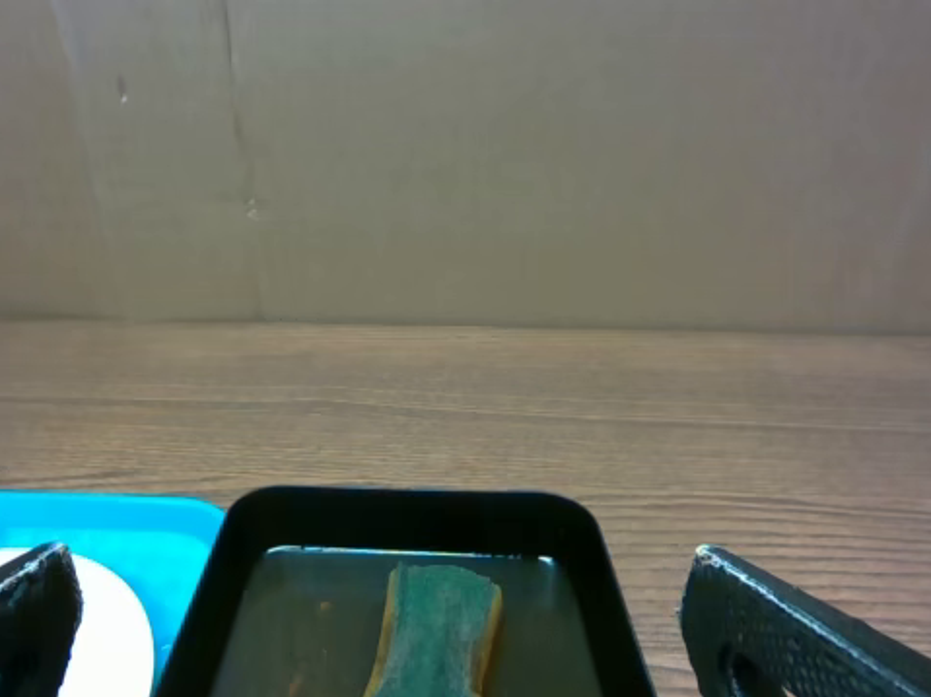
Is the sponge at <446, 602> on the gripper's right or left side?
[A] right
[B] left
A
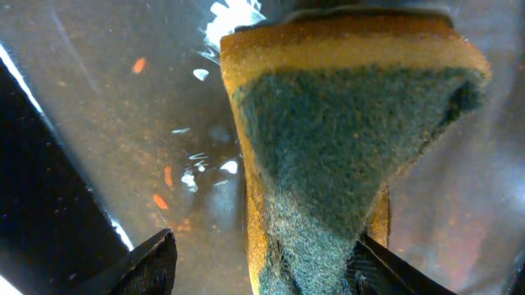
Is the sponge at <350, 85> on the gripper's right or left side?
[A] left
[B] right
B
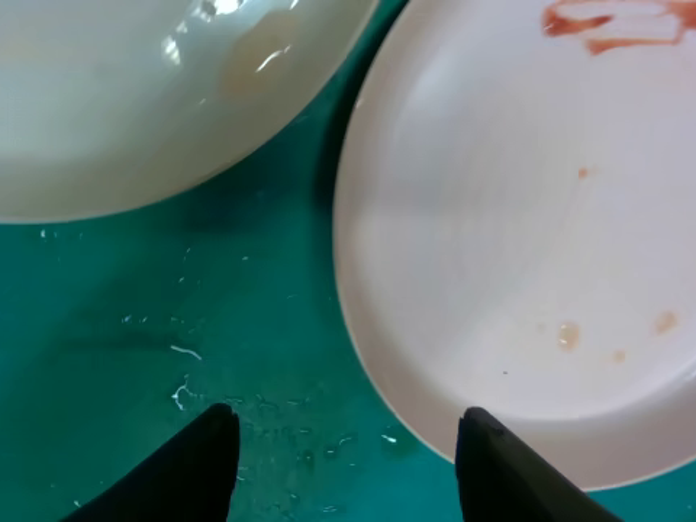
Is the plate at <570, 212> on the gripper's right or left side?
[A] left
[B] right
B
